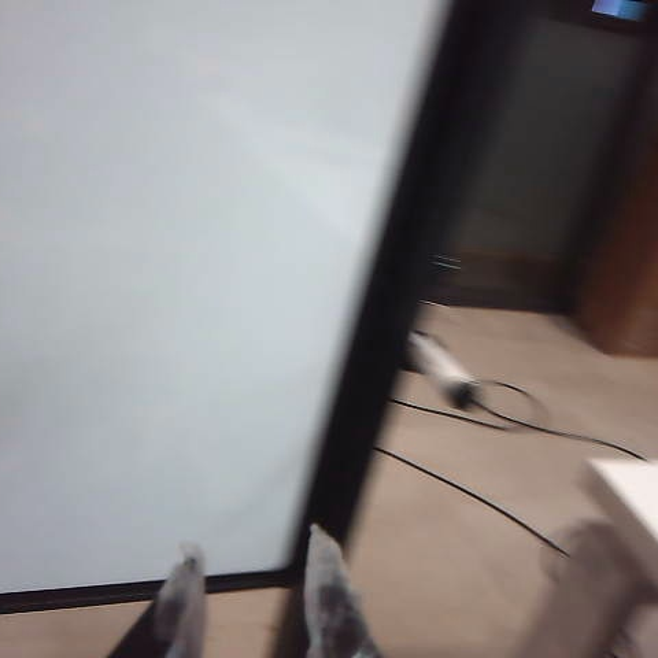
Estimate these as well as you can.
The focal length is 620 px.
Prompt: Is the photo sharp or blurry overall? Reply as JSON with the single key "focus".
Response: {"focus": "blurry"}

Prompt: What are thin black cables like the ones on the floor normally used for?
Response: Carrying power or signals

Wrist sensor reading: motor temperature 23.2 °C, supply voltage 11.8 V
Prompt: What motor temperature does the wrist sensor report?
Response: 23.2 °C

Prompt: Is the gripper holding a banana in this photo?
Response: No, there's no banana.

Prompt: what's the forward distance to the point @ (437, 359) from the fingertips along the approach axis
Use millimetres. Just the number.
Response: 208

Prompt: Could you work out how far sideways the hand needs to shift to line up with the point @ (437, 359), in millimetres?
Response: 69 to the right

